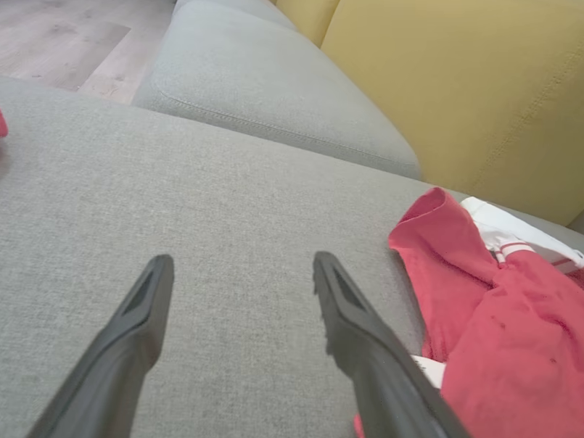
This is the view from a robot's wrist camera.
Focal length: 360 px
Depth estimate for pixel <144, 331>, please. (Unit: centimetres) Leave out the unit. 7.5
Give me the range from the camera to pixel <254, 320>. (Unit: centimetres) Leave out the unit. 20.6
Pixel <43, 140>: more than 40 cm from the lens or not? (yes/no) no
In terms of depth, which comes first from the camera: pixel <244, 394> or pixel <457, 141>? pixel <244, 394>
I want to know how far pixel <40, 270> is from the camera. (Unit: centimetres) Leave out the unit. 17.5
